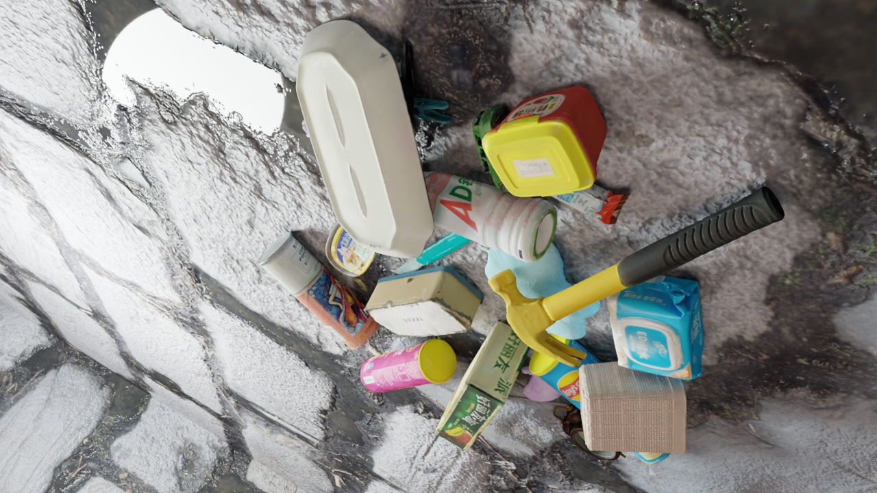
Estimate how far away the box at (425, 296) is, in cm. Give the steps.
Edge pixels: (366, 310), (483, 295)
True size across the view ≈ 16.8 cm
Size in the image = √((483 − 366)² + (310 − 295)²) = 118 px
Focal length ≈ 630 px
Distance = focal length × true size / size in the image = 630 × 16.8 / 118 = 89.7 cm
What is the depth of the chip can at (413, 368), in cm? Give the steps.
Edge pixels: (360, 380), (455, 356)
True size across the view ≈ 16.8 cm
Size in the image = √((455 − 360)² + (380 − 356)²) = 98 px
Distance = focal length × true size / size in the image = 630 × 16.8 / 98 = 108.0 cm
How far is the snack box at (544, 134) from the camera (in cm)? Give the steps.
Edge pixels: (481, 141), (604, 141)
True size across the view ≈ 11.0 cm
Size in the image = 604 − 481 = 123 px
Distance = focal length × true size / size in the image = 630 × 11.0 / 123 = 56.3 cm
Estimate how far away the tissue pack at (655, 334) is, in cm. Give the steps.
Edge pixels: (662, 275), (662, 375)
True size across the view ≈ 11.1 cm
Size in the image = 375 − 275 = 100 px
Distance = focal length × true size / size in the image = 630 × 11.1 / 100 = 69.9 cm
